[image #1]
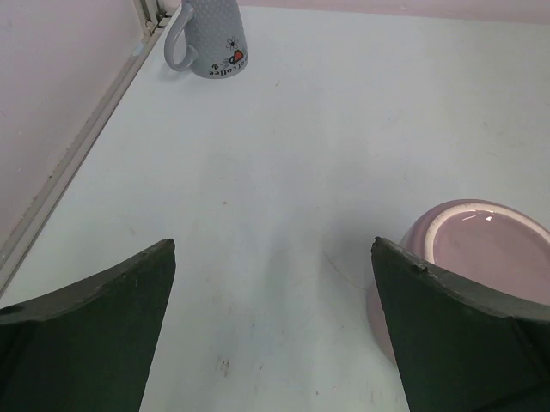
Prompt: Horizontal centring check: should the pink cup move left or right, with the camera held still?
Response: left

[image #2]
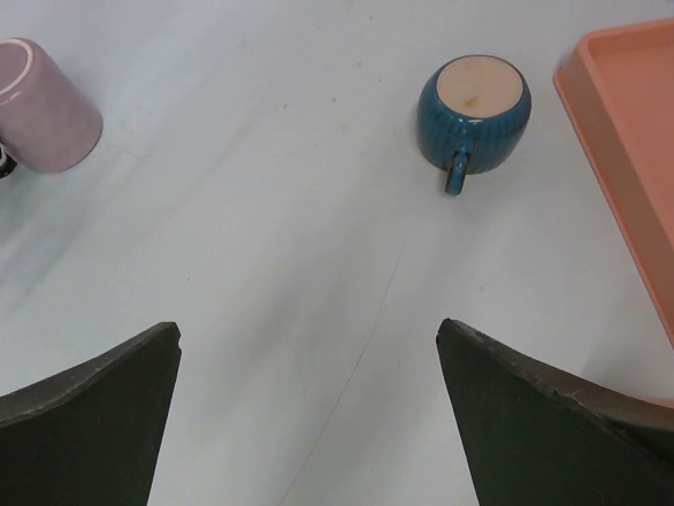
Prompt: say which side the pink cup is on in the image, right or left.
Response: left

